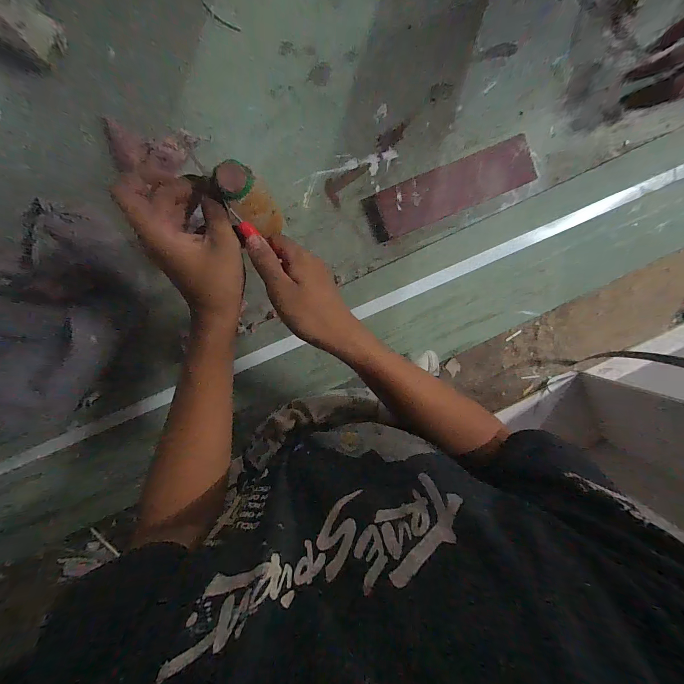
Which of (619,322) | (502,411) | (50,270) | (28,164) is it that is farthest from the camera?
(619,322)

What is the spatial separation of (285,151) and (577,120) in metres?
0.459

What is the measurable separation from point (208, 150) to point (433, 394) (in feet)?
1.498

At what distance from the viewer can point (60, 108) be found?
45.4cm

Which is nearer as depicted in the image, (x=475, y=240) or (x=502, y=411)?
(x=475, y=240)

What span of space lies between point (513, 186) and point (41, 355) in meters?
0.755

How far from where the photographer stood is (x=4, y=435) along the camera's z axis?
19.01 inches

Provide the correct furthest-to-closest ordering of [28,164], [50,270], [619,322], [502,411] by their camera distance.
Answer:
[619,322] > [502,411] > [28,164] > [50,270]

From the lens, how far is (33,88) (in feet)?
1.451

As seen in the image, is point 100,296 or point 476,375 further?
point 476,375

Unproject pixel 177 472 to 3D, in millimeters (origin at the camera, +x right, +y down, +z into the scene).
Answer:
(-163, 130, 309)

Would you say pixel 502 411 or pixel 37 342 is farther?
pixel 502 411

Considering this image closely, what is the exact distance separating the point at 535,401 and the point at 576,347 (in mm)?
308

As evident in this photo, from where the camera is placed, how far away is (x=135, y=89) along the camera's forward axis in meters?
0.472

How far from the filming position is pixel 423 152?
1.588ft

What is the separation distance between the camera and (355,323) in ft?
0.992

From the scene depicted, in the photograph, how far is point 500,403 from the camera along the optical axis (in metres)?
1.410

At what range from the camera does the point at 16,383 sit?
46.5 centimetres

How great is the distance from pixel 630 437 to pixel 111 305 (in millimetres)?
1640

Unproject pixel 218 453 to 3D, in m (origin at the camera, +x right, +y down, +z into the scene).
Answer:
(-0.132, 0.120, 0.335)

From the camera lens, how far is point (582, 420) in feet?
4.406

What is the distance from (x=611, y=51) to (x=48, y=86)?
2.771 feet

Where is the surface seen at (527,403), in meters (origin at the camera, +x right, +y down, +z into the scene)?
(0.845, 0.278, 1.422)
